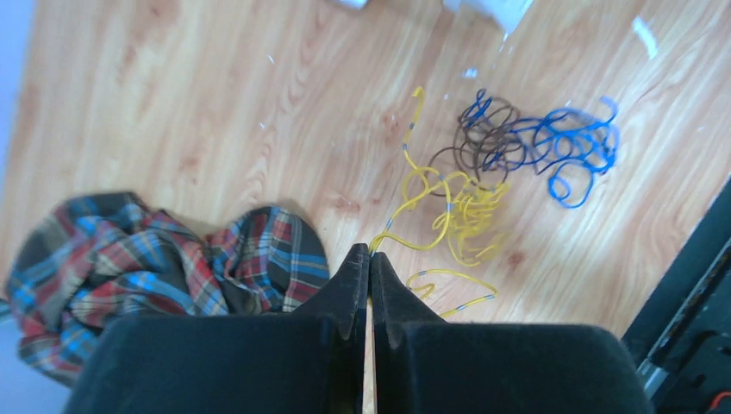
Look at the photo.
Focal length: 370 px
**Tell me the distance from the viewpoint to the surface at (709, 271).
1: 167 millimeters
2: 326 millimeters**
2

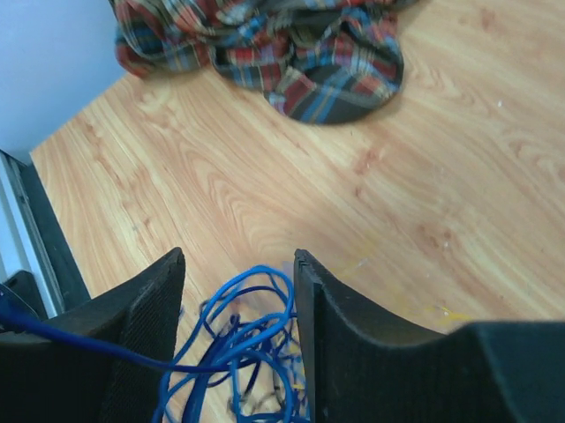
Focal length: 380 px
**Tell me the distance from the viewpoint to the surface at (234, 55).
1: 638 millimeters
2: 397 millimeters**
2

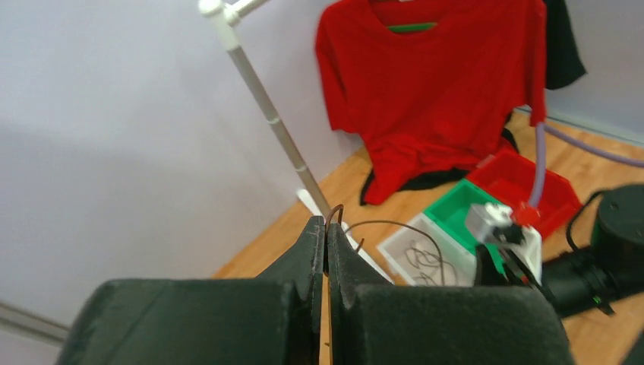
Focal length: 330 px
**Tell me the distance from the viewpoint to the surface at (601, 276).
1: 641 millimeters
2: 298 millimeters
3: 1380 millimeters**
2

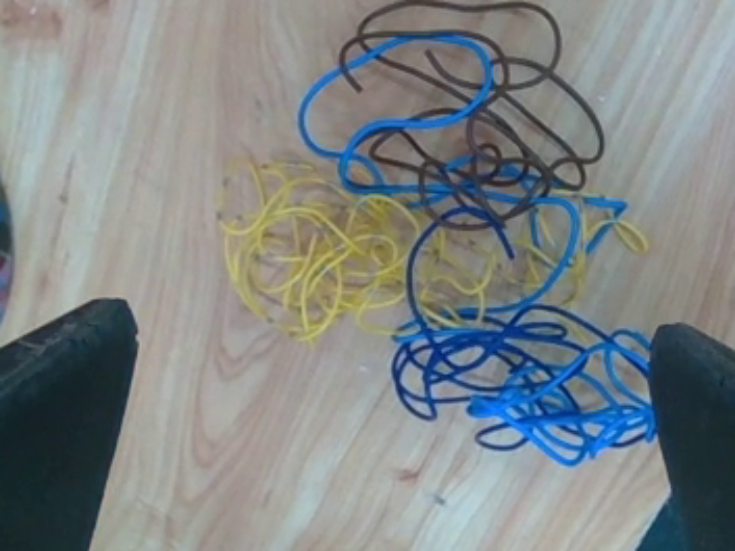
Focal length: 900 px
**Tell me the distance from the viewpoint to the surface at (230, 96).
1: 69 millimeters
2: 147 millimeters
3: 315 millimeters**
3

